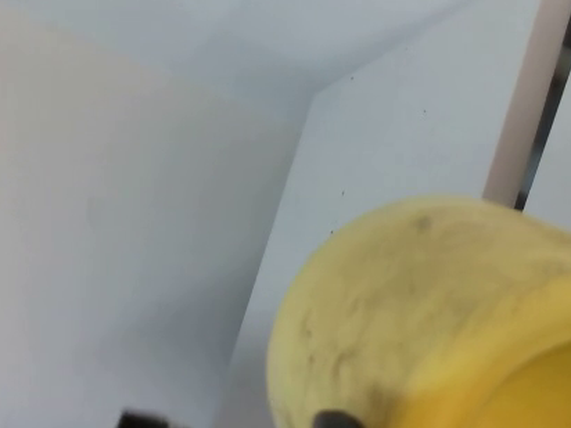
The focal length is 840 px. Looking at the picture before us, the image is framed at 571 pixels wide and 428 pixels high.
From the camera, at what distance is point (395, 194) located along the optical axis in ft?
2.994

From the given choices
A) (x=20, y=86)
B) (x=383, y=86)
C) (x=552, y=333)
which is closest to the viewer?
(x=552, y=333)

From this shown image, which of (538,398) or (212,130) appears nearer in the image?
(538,398)

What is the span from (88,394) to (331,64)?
0.681 m

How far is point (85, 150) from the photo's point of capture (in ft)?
4.482

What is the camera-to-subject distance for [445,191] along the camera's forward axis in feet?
2.656

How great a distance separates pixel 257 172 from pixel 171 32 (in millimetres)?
332

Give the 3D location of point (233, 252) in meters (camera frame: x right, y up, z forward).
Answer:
(-0.091, -0.068, 1.466)

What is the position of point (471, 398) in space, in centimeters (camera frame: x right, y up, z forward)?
(2.2, -2.2, 10.0)

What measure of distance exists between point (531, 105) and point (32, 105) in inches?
33.13

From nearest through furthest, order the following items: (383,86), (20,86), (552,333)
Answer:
(552,333) → (383,86) → (20,86)

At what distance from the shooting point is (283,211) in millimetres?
1268

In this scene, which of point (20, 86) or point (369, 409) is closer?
point (369, 409)

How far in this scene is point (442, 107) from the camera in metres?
0.878

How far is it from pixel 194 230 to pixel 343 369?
1.330 metres

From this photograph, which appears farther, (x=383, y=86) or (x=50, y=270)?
(x=50, y=270)

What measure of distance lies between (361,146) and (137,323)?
1.853 ft

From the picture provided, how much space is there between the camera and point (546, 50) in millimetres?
769

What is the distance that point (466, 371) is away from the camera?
0.331 ft

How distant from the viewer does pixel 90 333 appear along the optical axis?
138.8 centimetres

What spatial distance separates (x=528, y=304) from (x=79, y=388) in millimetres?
1366

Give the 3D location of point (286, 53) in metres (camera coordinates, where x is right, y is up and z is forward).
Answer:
(0.001, 0.223, 1.182)

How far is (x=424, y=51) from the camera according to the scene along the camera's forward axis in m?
0.972
